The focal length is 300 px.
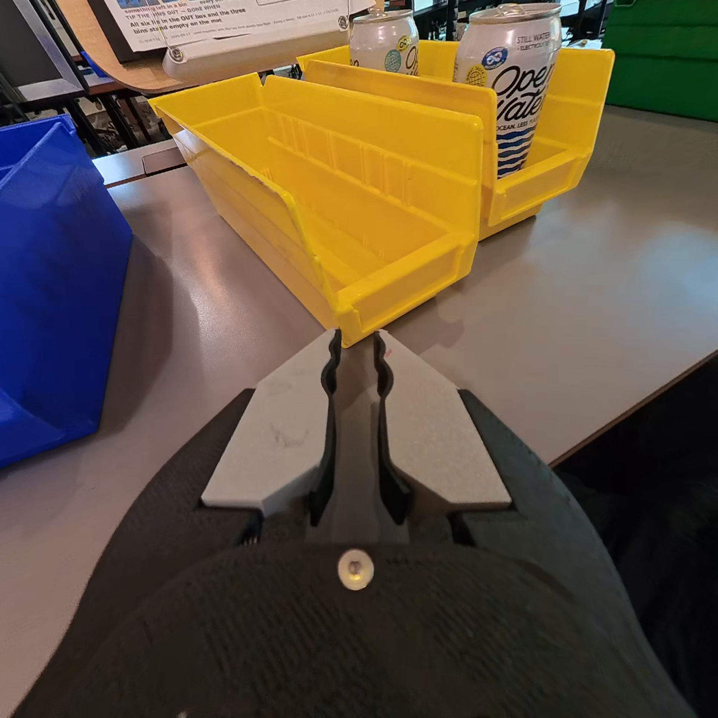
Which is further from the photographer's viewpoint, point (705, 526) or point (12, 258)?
point (705, 526)

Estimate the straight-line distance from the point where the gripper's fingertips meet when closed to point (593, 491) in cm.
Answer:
30.2

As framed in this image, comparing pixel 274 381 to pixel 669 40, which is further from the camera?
pixel 669 40

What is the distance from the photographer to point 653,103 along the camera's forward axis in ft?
1.260

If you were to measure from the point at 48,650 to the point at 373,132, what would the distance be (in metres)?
0.303

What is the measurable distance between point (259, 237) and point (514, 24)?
0.664 ft

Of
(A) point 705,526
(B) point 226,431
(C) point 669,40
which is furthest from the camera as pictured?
(C) point 669,40

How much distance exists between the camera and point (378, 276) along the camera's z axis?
0.528 feet

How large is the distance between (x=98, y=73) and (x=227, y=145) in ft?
7.374

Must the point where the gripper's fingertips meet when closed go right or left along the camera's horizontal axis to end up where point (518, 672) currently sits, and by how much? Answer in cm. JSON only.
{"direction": "right", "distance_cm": 2.2}

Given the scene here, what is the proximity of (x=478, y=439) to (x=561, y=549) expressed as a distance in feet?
0.090

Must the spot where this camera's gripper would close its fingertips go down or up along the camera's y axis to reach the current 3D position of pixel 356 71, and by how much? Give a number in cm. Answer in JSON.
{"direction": "up", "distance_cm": 22.1}

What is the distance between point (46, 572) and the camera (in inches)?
5.32

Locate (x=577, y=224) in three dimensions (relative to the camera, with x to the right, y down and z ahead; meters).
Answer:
(0.185, -0.114, 0.256)

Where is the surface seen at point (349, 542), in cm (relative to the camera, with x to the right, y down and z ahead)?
(-0.4, 7.9, 13.0)

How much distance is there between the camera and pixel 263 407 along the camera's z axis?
3.46 inches

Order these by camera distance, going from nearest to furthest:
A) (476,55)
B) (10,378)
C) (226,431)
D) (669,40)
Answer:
1. (226,431)
2. (10,378)
3. (476,55)
4. (669,40)

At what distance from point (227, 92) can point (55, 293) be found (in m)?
0.250

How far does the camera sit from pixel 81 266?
0.692ft

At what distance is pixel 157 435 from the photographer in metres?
0.173

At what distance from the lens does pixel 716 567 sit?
0.661 ft

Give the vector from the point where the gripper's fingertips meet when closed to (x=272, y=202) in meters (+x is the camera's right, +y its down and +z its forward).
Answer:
(-0.040, -0.058, -0.014)

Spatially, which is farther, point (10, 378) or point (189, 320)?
point (189, 320)

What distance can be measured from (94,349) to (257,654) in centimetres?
22.7

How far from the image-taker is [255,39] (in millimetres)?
318

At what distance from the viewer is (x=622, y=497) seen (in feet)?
0.912

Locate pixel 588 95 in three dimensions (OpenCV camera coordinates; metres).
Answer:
(0.159, -0.183, 0.209)
